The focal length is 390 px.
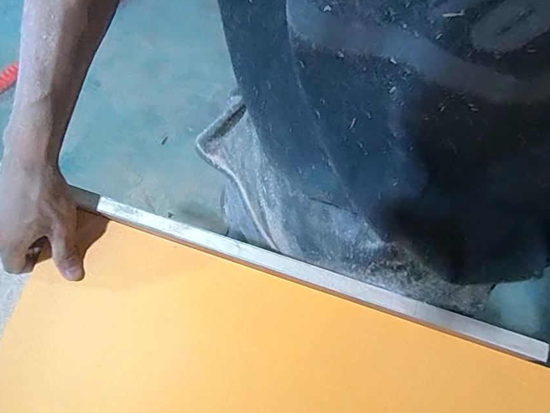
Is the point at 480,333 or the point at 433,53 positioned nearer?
the point at 433,53

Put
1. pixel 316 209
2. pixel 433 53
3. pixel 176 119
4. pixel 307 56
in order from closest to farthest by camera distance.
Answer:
pixel 433 53, pixel 307 56, pixel 316 209, pixel 176 119

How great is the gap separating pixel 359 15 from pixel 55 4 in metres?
0.239

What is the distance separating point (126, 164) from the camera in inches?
49.85

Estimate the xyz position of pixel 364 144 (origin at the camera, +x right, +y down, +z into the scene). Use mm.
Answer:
(62, -43, 294)

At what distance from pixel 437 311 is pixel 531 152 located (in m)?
0.201

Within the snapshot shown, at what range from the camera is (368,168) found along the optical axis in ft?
0.979

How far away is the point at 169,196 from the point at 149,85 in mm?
394

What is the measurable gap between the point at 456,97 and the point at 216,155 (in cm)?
31.5

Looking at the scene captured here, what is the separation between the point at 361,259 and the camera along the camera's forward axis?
373 millimetres

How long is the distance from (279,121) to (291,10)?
8.7cm

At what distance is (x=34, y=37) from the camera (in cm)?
30.7

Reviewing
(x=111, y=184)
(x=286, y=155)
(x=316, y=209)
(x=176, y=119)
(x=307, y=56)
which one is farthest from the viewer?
(x=176, y=119)

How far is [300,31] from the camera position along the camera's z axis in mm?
253

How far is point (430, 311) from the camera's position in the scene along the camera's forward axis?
40.9 centimetres

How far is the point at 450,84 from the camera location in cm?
23.7

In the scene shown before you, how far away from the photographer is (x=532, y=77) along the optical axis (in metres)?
0.214

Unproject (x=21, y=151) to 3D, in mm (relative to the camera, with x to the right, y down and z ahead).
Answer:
(-218, -47, 316)

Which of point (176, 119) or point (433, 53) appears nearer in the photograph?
point (433, 53)

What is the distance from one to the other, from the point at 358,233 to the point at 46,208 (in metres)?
0.285

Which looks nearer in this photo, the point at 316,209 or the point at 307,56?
the point at 307,56

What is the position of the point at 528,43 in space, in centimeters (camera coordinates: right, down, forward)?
(11.2, -7.2, 19.8)

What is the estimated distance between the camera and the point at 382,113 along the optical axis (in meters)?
0.281
